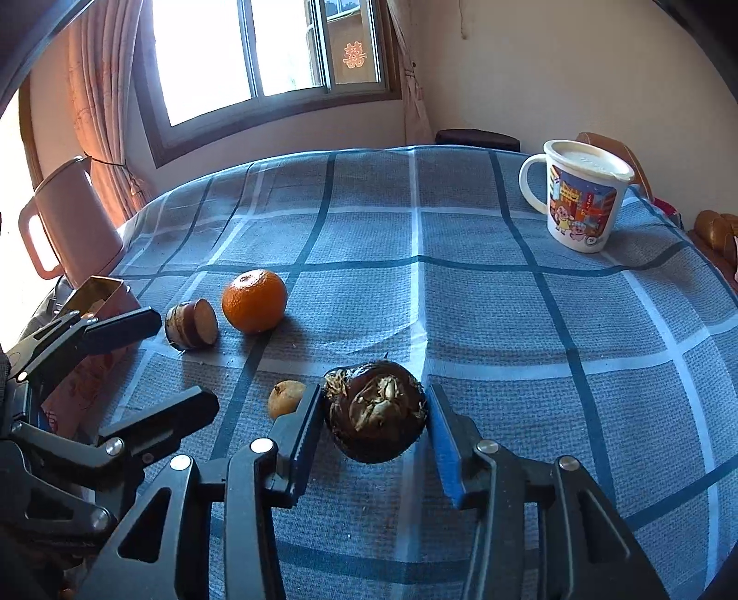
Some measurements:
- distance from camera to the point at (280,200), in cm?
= 32.6
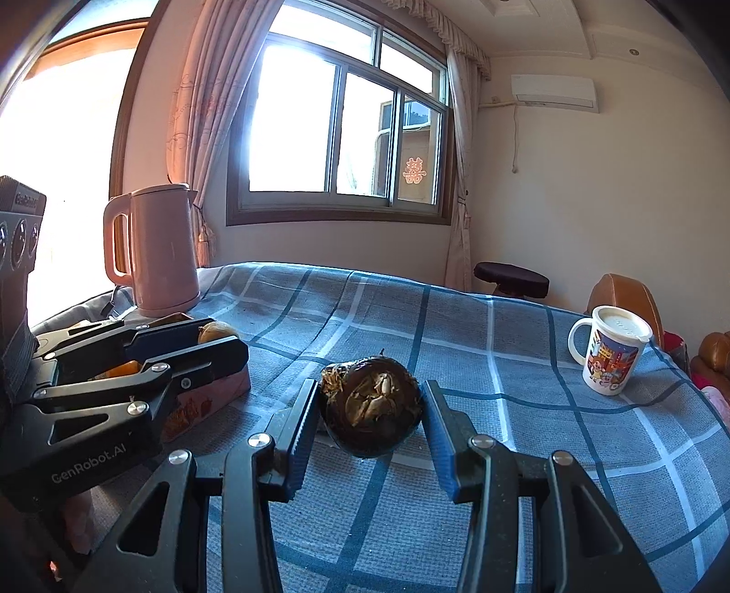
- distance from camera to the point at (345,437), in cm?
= 10.1
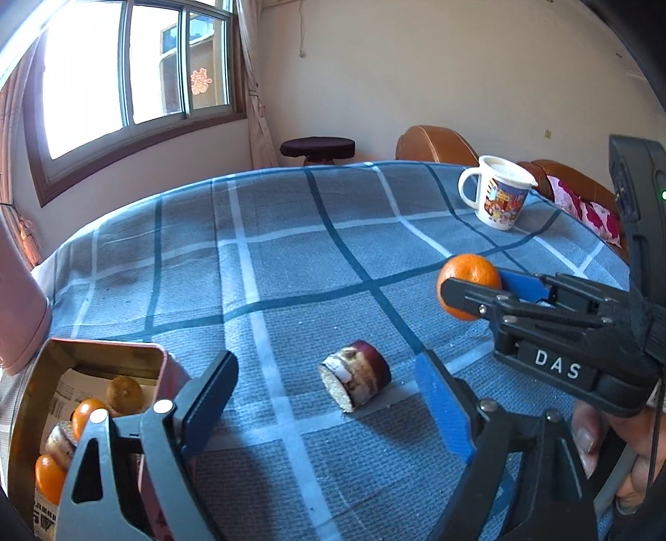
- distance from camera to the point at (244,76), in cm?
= 153.2
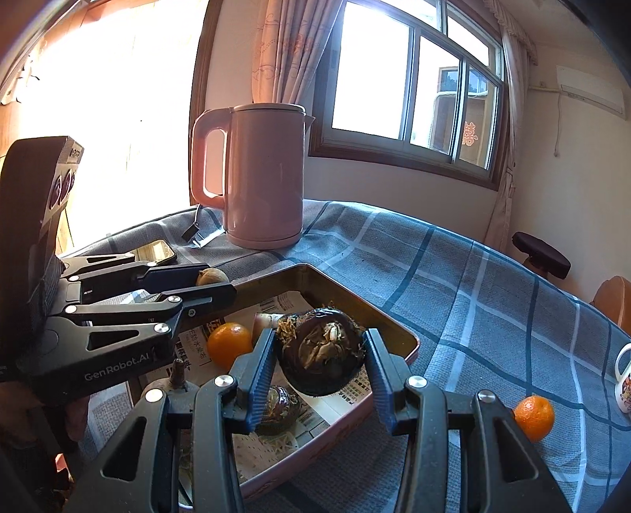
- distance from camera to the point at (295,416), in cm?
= 14.3
